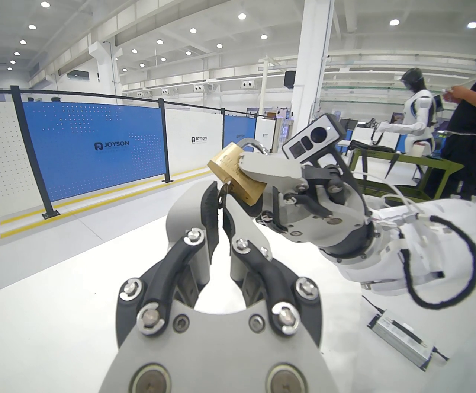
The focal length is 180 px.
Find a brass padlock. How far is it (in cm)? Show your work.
Location: (232, 169)
Opposite edges: (219, 152), (260, 194)
Apparent size = sqrt((260 - 219)^2 + (194 - 152)^2) = 59 px
Real size: about 4.3 cm
Distance = focal length * real size / apparent size = 180 * 4.3 / 59 = 13.1 cm
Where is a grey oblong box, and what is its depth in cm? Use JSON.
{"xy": [401, 341], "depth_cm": 73.6}
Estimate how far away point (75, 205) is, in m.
1.855
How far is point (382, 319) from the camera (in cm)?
85.3
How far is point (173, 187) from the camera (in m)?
2.523
